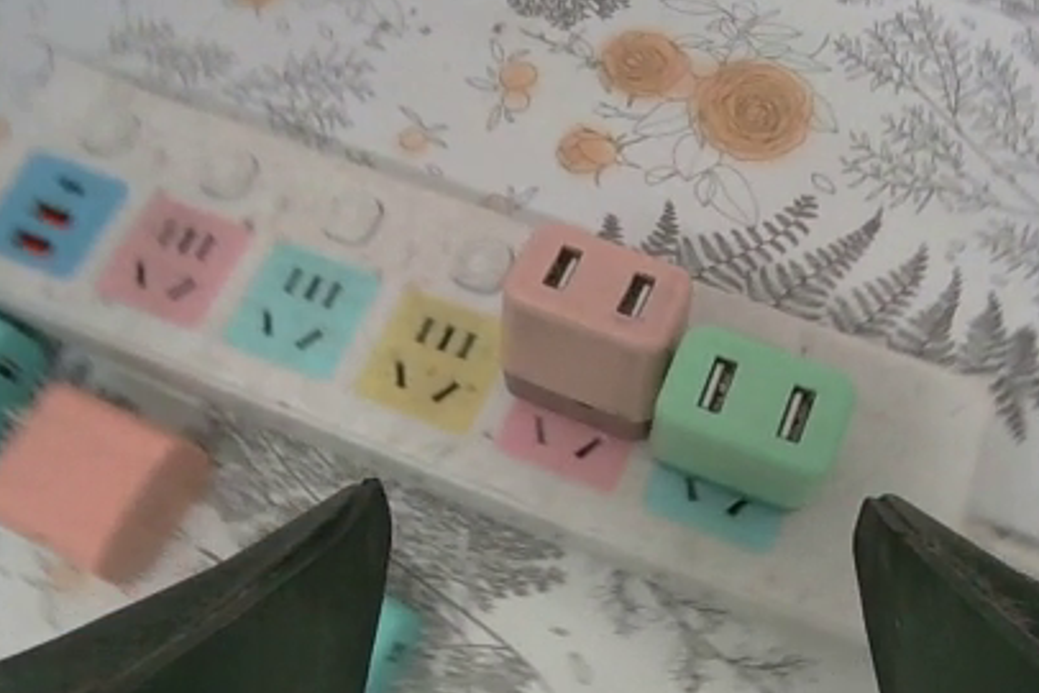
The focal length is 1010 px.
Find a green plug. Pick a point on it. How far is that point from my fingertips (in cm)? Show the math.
Where the fingertips would meet: at (620, 514), depth ≈ 14.9 cm
Green plug: at (751, 418), depth ≈ 21.5 cm
Ahead = object depth − fingertip depth = 21.5 − 14.9 = 6.6 cm
Right of the fingertips ≈ 2.7 cm
Down from the fingertips ≈ -1.2 cm
Total distance = √(ahead² + right² + down²) = √(6.6² + 2.7² + (-1.2)²) = 7.2 cm
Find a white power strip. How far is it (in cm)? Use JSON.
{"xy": [914, 471], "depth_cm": 25.9}
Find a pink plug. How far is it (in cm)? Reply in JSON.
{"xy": [597, 320], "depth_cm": 22.3}
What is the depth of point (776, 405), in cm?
21.6
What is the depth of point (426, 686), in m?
0.272
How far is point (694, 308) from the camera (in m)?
0.278
